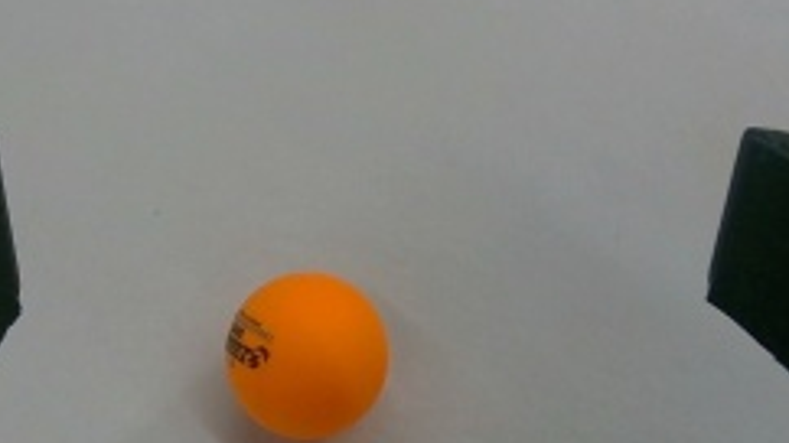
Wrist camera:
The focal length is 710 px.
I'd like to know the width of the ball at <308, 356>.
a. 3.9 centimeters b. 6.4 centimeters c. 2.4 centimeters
a.
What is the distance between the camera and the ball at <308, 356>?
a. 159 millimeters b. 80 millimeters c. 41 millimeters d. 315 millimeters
a.
